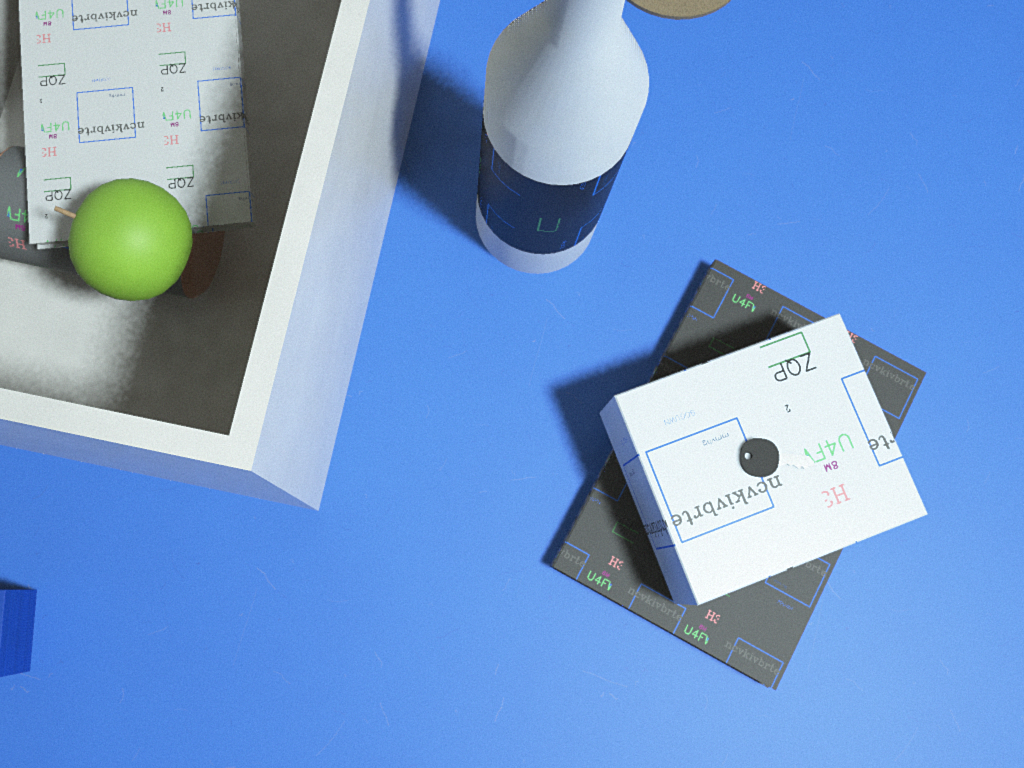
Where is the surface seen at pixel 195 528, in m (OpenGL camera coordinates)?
(-0.186, -0.085, -0.628)

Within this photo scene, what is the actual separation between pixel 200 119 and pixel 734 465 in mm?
348

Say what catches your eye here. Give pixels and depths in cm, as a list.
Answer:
- box (779,512): 57.2 cm

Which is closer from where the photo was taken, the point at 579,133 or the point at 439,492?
the point at 579,133

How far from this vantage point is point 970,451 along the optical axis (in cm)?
66.3

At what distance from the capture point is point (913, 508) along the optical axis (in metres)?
0.577

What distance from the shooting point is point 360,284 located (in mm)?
610

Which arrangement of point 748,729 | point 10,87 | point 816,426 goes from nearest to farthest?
1. point 816,426
2. point 748,729
3. point 10,87

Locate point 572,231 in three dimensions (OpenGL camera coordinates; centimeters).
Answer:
(3.4, 8.5, -59.8)

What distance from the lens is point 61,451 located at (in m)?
0.564

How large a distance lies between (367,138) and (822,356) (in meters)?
0.272

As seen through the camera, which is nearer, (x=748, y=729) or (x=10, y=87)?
(x=748, y=729)

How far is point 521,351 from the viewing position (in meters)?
0.659

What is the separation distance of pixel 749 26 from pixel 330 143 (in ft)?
1.242

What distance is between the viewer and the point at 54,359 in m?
0.638

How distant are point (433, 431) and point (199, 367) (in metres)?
0.146

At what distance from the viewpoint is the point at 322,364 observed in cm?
53.6

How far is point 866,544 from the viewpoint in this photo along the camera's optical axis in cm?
64.9
